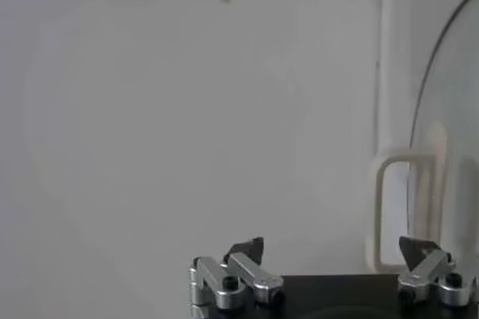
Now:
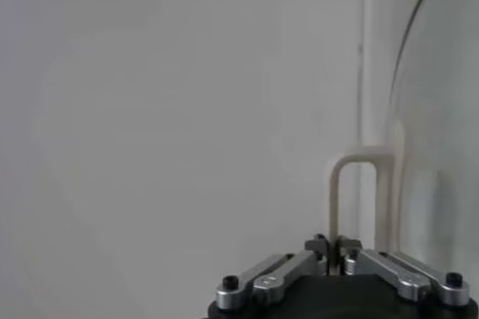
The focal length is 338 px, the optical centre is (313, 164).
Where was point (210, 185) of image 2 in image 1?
[231, 195]
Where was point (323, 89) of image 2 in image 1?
[341, 104]
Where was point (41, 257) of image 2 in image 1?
[68, 263]
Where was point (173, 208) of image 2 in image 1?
[195, 217]
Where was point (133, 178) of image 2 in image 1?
[158, 188]
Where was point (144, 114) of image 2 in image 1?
[170, 126]
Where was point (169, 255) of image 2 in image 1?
[190, 263]
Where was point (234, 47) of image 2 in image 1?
[257, 64]
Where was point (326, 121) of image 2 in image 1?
[344, 134]
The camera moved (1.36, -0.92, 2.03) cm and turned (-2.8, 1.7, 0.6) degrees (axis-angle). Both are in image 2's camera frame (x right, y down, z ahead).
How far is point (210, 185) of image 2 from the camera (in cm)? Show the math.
Same point in image 1: (231, 195)
Lens distortion: small
With the camera's turn undone = (231, 195) rotated by (2.8, -1.7, -0.6) degrees = (221, 179)
Shift in x = 221 − 210 = 11 px
Pixels from centre = 221 − 313 = -92 px
Depth = (focal length × move right − pixels from centre × move ahead) ÷ shift = (338 × 1.36 − (-92) × 2.03) ÷ 11 = (459.68 − (-186.76)) ÷ 11 = 646.44 ÷ 11 = 58.8 cm
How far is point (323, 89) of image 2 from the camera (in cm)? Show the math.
Same point in image 1: (341, 104)
Lens distortion: small
With the camera's turn undone = (341, 104) rotated by (2.8, -1.7, -0.6) degrees = (330, 87)
Shift in x = 330 − 323 = 7 px, too small to triangulate
Depth ≈ 56.7 cm
